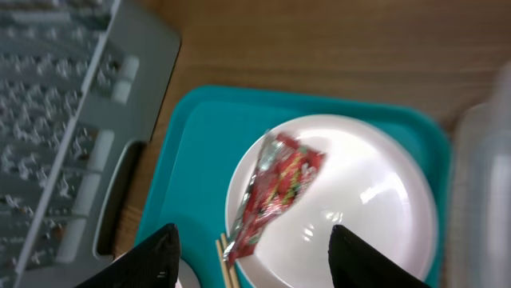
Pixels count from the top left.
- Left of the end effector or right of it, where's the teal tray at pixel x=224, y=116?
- Left
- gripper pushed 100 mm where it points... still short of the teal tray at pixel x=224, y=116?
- Yes
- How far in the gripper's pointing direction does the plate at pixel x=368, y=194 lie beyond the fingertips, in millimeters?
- 124 mm
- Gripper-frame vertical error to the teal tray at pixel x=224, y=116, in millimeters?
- Down: 32 mm
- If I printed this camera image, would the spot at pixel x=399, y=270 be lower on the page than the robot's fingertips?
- Yes
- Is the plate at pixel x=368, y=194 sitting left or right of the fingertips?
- Right
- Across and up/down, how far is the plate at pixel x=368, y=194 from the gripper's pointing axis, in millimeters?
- Right: 105 mm and down: 70 mm
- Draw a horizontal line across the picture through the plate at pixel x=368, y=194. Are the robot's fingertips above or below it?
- Below
